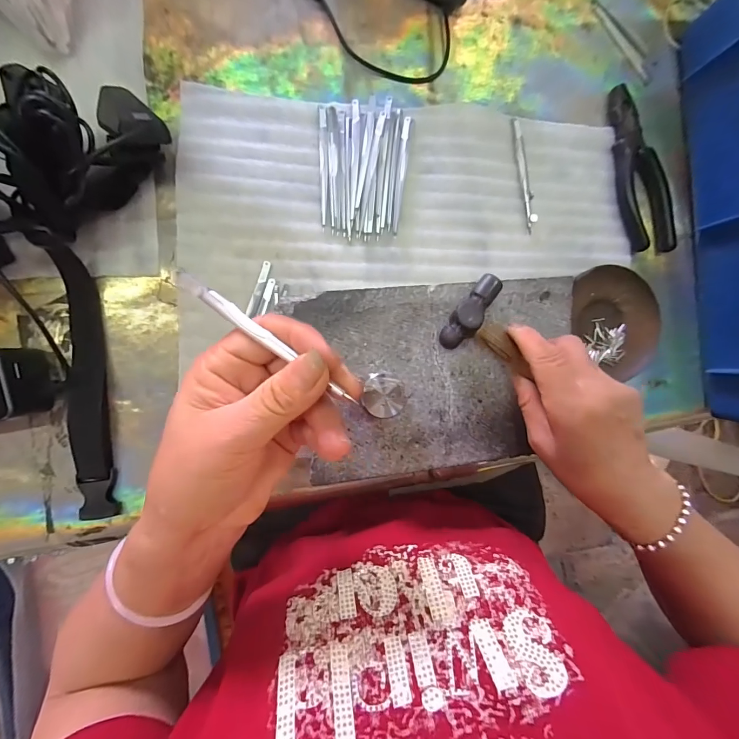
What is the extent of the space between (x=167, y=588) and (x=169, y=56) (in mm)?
404

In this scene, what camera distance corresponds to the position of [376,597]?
0.24 m

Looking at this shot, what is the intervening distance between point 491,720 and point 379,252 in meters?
0.33

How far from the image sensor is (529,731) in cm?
17.7

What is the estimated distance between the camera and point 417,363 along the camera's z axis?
301 mm

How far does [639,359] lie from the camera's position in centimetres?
38.5

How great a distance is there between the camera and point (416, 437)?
0.30m

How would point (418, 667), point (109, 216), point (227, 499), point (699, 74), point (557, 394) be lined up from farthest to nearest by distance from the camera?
1. point (699, 74)
2. point (109, 216)
3. point (557, 394)
4. point (418, 667)
5. point (227, 499)

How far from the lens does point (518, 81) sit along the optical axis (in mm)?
365

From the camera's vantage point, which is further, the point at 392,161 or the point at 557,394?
the point at 392,161

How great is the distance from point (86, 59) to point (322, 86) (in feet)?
0.62

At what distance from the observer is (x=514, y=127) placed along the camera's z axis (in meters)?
0.36

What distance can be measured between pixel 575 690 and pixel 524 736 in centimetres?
3.4

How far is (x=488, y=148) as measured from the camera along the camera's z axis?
0.36 metres

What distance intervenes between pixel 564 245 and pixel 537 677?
358 mm

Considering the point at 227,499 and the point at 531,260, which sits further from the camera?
the point at 531,260

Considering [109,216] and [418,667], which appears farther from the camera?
[109,216]

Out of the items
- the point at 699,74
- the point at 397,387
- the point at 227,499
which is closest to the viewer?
the point at 227,499

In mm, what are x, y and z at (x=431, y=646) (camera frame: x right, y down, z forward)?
(35, 159, 213)

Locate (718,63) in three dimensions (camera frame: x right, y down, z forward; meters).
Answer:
(0.321, -0.281, 0.342)

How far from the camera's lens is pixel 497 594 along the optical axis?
229 millimetres

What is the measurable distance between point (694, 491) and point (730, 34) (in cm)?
118.9

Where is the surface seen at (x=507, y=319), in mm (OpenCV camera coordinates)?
(115, -42, 310)
